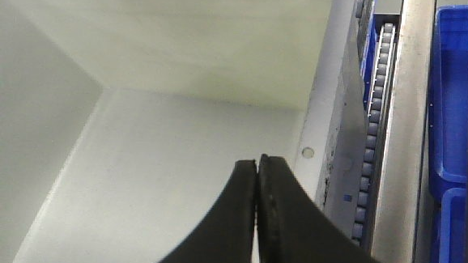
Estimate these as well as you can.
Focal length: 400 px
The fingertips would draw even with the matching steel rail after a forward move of 324 millimeters.
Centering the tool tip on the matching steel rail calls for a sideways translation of 171 millimeters right.
